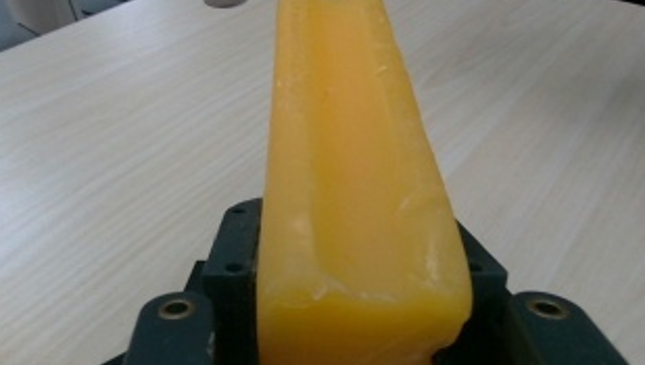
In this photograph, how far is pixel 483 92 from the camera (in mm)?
381

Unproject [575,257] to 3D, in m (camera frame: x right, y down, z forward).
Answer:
(0.142, 0.043, 0.261)

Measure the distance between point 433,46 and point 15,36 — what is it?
1.850 metres

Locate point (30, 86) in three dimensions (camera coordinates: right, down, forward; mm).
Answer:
(-248, -82, 372)

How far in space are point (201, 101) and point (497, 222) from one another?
23.7cm

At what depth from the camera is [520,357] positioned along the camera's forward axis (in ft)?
0.201

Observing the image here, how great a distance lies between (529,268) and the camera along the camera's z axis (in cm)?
25.4

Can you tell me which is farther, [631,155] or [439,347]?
[631,155]

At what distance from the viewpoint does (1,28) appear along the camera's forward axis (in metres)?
1.732

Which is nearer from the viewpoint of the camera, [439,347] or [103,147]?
[439,347]

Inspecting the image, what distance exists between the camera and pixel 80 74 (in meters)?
0.388

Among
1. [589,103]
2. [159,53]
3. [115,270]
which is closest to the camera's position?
[115,270]

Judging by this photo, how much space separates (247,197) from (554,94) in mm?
267

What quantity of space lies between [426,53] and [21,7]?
6.045 ft

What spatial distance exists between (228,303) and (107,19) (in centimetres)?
48.3

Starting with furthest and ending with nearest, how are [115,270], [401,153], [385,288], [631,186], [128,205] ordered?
[631,186] > [128,205] > [115,270] > [401,153] > [385,288]

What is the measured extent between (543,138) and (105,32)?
1.338 ft

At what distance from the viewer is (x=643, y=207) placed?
11.47 inches

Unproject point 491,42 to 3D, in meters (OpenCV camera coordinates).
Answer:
(0.159, -0.132, 0.444)

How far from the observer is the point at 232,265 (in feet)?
0.240

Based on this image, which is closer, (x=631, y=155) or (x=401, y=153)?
(x=401, y=153)

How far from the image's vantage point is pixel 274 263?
6.1 cm

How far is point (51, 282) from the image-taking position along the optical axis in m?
0.235
